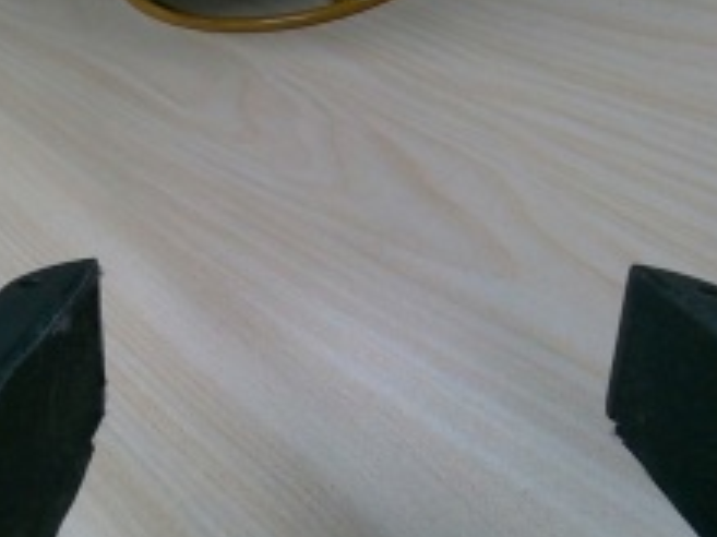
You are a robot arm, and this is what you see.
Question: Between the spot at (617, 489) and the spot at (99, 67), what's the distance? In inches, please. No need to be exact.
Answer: 9

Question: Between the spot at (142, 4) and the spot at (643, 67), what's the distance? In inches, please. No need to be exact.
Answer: 7

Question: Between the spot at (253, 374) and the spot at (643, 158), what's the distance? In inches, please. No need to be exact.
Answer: 5

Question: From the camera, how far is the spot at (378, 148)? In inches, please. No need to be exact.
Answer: 9

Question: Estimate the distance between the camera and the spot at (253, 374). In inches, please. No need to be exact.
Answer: 7

